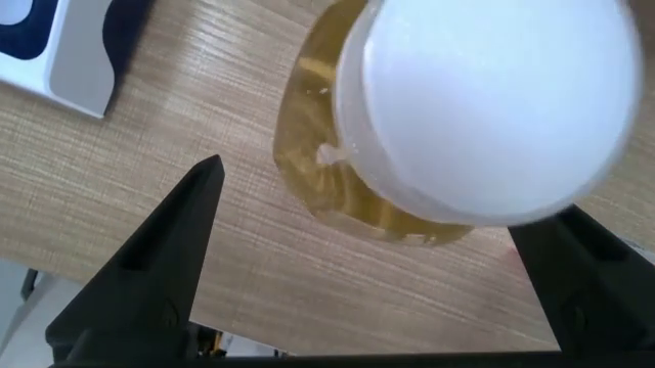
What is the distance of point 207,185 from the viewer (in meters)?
0.106

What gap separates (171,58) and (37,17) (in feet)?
0.227

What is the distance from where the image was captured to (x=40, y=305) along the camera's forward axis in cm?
69.2

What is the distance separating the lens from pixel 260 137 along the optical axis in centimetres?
21.6

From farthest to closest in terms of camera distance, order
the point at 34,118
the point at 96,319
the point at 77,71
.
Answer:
the point at 34,118 > the point at 77,71 > the point at 96,319

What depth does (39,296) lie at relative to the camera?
27.75 inches

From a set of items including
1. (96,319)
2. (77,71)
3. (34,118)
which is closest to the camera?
(96,319)

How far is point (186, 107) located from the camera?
21.1 cm

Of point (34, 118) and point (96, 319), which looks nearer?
point (96, 319)

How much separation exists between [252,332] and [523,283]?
195 millimetres

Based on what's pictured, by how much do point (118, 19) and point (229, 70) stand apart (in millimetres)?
62

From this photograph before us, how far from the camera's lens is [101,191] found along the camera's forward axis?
20.9 cm

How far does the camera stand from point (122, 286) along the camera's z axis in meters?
0.070

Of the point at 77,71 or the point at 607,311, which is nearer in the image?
the point at 607,311

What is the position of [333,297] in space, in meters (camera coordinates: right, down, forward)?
(0.004, 0.079, 0.227)

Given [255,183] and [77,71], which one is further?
[255,183]

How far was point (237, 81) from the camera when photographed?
213 mm

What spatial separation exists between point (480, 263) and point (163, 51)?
254mm

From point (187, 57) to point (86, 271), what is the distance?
0.492 feet

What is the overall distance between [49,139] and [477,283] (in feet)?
0.973

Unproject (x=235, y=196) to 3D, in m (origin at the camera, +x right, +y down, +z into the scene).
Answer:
(-0.059, 0.009, 0.217)

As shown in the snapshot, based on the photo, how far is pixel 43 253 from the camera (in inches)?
8.21

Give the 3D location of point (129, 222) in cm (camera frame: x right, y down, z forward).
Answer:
(-12.5, 2.5, 21.2)
